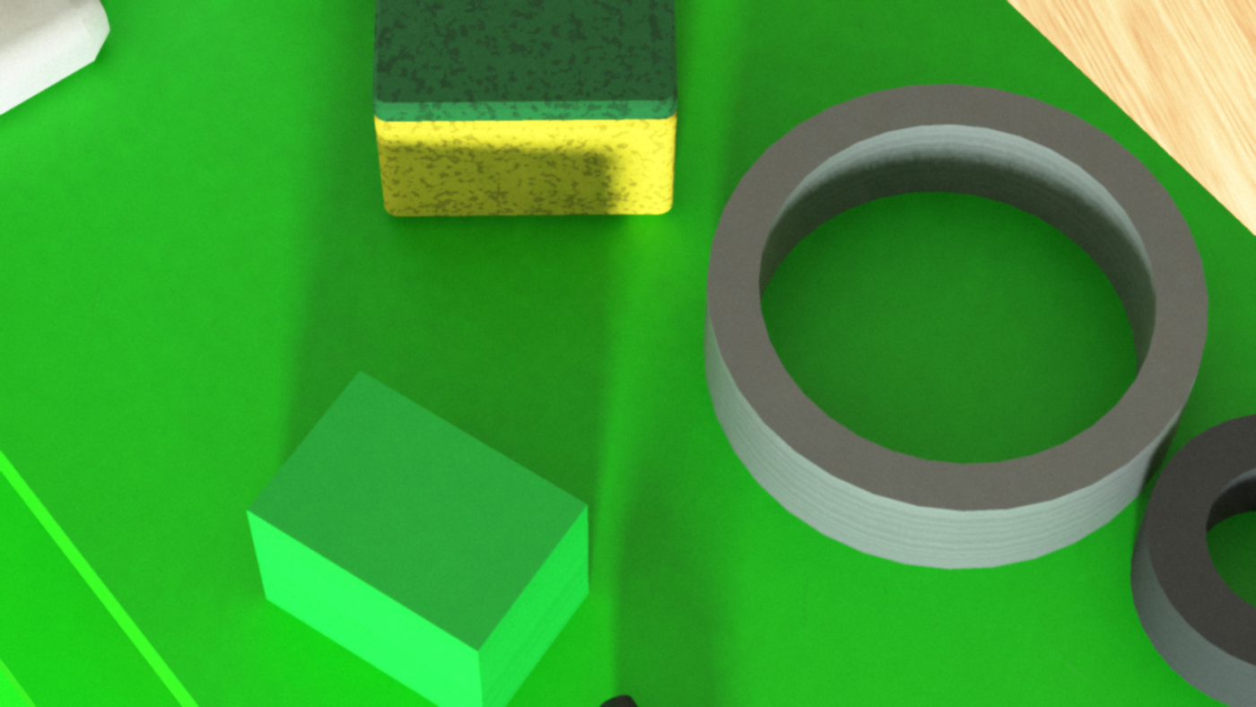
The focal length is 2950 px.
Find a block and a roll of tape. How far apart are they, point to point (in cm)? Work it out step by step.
Block: at (421, 548), depth: about 52.1 cm
Roll of tape: at (992, 165), depth: about 59.2 cm
Gap in the image plane: about 13.1 cm
Depth gap = 59.2 - 52.1 = 7.1 cm
Total distance = sqrt(gap in the image plane^2 + depth gap^2) = sqrt(13.1^2 + 7.1^2) = 14.9 cm
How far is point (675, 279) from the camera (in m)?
0.59
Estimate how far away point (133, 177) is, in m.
0.60
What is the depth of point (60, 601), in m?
0.80
